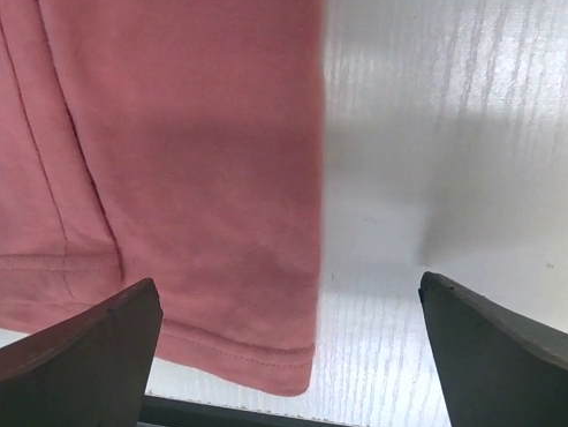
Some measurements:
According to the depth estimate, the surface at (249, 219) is seventeen centimetres from the camera.
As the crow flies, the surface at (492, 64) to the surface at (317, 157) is six centimetres.
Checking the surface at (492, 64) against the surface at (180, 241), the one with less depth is the surface at (492, 64).
